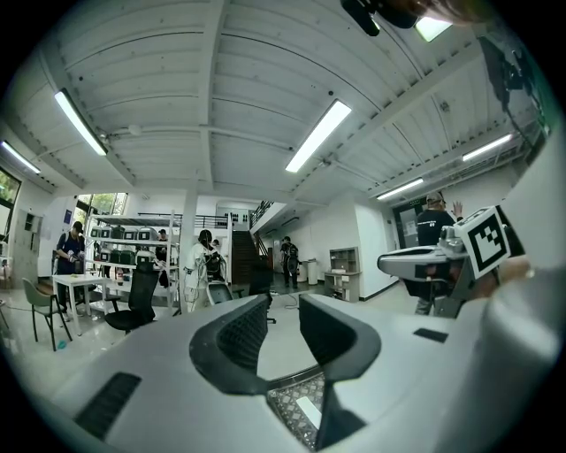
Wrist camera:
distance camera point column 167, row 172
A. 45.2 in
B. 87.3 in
B
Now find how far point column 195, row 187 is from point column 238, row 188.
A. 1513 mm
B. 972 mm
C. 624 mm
B
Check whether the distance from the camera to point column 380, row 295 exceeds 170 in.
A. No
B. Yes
A
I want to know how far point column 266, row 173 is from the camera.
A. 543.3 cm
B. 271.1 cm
B
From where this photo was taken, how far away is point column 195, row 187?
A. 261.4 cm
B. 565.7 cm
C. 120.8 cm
A
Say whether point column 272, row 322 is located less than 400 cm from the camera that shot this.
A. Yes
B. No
A
